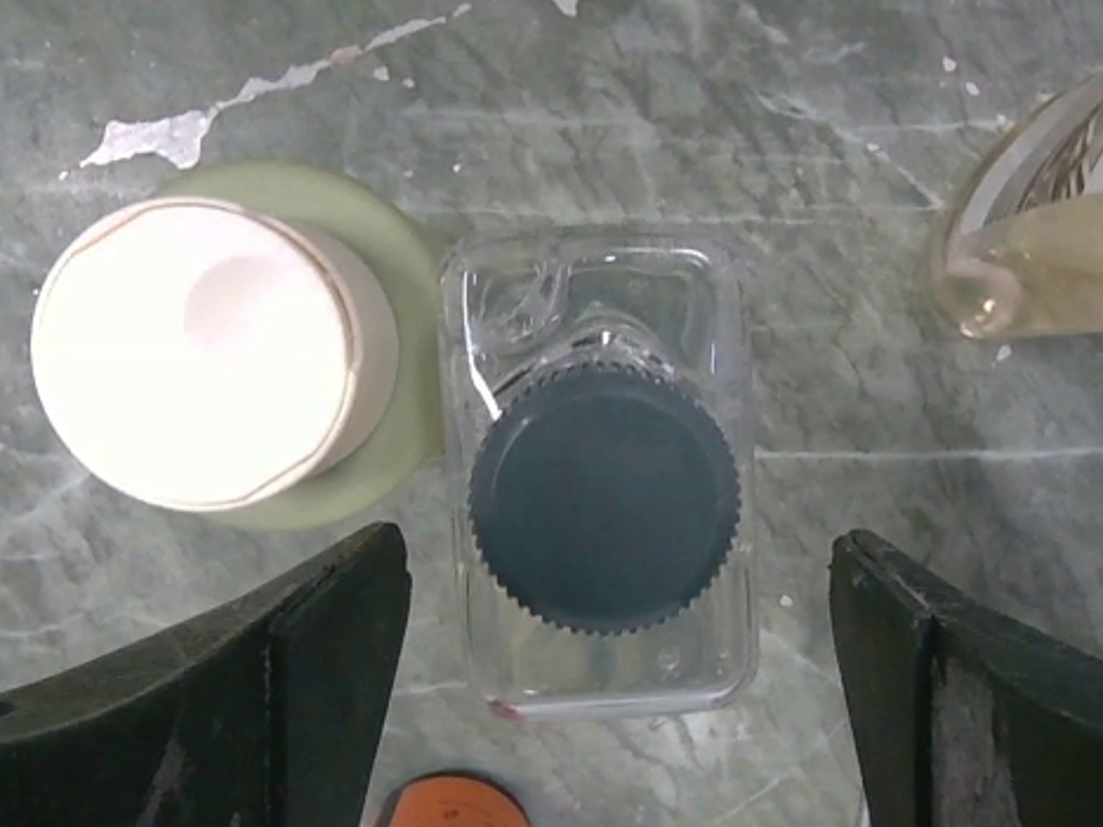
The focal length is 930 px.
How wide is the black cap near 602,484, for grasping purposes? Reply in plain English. 3.4 cm wide.
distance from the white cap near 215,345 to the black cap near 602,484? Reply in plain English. About 6.4 cm, straight-line.
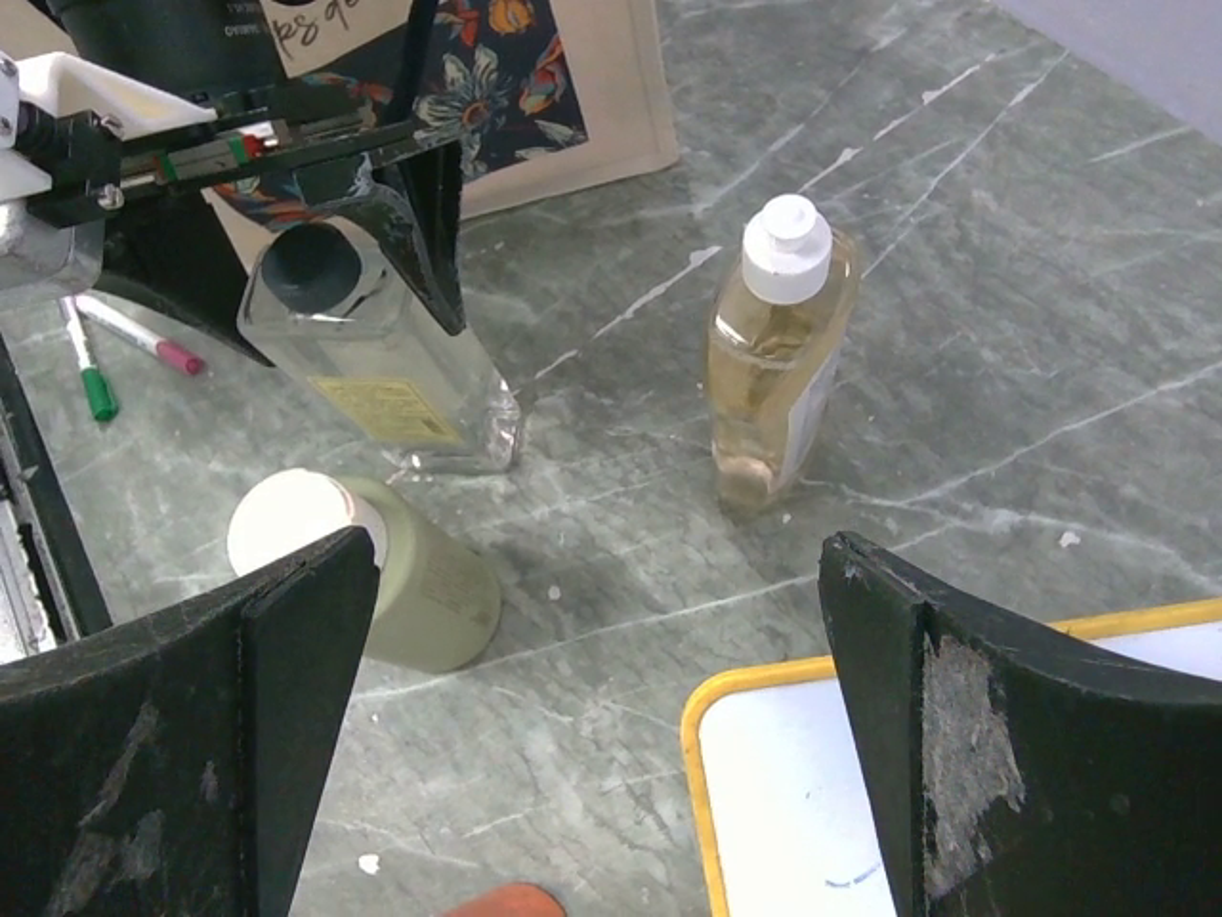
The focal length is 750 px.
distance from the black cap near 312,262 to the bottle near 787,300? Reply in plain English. About 18.2 cm, straight-line.
